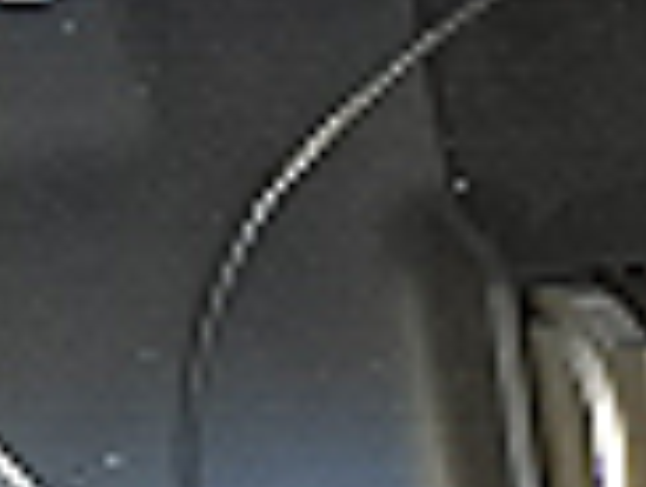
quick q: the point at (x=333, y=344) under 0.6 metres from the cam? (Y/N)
Y

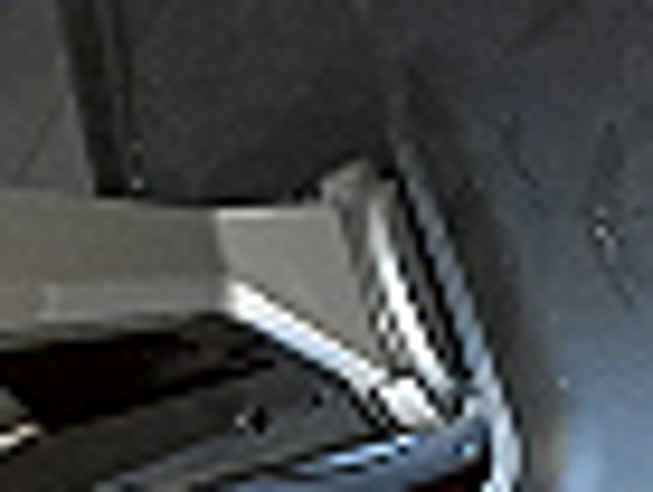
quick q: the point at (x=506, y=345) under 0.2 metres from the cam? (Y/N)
N

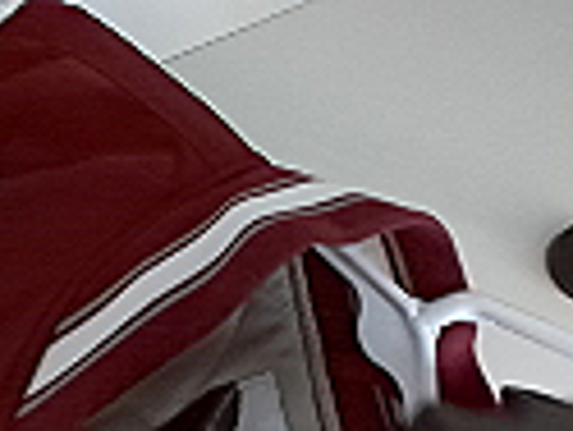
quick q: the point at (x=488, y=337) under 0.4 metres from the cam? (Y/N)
Y

